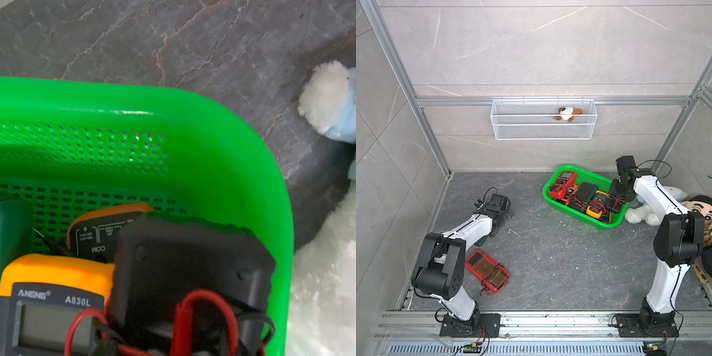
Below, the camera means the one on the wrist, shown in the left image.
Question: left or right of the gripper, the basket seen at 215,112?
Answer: Right.

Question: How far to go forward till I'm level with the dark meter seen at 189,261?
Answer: Approx. 0.018 m.

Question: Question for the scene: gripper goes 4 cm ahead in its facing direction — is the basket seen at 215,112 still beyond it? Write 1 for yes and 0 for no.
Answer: 1

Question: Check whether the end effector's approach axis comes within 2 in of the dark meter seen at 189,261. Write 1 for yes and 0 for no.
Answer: 1

